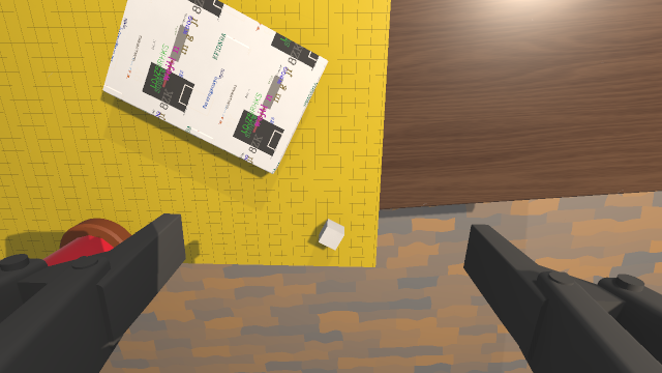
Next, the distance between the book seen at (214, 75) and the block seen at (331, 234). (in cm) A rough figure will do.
Around 21 cm, point to point.
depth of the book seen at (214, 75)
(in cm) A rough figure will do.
About 33 cm.
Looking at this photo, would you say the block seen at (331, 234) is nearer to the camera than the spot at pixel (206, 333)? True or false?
True
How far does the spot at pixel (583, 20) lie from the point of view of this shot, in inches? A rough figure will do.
About 13 in.
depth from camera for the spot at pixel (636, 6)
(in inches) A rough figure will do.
It's roughly 13 in from the lens.
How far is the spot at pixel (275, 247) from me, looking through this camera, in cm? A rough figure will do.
Roughly 42 cm from the viewpoint.
